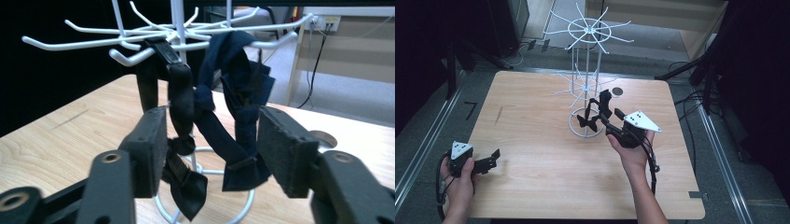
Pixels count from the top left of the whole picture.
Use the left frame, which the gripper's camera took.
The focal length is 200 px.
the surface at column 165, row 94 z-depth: 20.4 in.
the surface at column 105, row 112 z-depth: 18.2 in.
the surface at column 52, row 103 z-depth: 40.0 in.
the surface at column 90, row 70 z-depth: 45.7 in.
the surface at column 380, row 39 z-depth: 42.1 in.
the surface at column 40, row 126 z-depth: 17.0 in.
